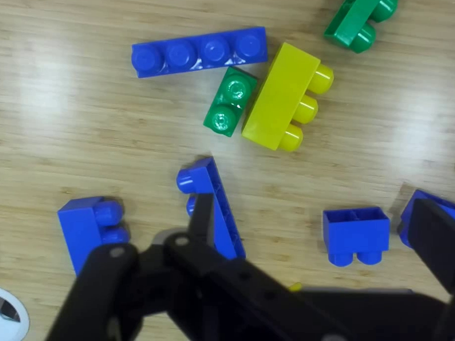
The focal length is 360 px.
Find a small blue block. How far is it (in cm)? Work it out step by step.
Pixel: (235, 47)
Endpoints: (132, 61), (266, 43)
Size in the image = √((266 - 132)² + (61 - 43)²) = 135 px
True size ≈ 12.2 cm
Distance from the camera = focal length × true size / size in the image = 360 × 12.2 / 135 = 32.5 cm
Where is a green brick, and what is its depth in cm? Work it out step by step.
Pixel: (237, 85)
Endpoints: (215, 95), (243, 109)
Size in the image = √((243 - 215)² + (109 - 95)²) = 31 px
True size ≈ 3.1 cm
Distance from the camera = focal length × true size / size in the image = 360 × 3.1 / 31 = 36.0 cm
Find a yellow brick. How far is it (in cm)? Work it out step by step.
Pixel: (296, 75)
Endpoints: (265, 146), (310, 55)
Size in the image = √((310 - 265)² + (146 - 55)²) = 102 px
True size ≈ 9.4 cm
Distance from the camera = focal length × true size / size in the image = 360 × 9.4 / 102 = 33.2 cm
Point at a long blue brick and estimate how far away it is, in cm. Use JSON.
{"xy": [197, 178], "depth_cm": 37.0}
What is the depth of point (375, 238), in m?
0.39
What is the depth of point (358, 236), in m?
0.39
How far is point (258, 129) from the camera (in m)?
0.35
